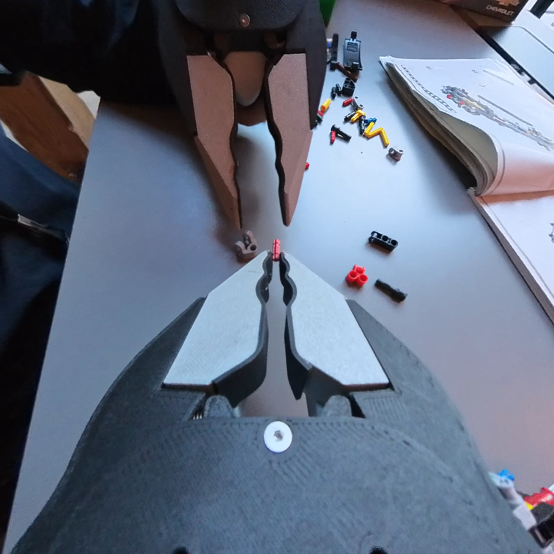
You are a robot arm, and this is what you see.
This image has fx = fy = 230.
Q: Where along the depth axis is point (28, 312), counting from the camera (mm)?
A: 172 mm
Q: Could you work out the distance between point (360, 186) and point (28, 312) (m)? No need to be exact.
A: 0.30 m
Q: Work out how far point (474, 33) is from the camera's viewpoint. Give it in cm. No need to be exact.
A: 40 cm
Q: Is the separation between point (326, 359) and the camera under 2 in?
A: No
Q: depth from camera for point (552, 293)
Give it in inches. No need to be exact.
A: 7 in
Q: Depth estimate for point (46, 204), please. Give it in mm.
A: 201 mm
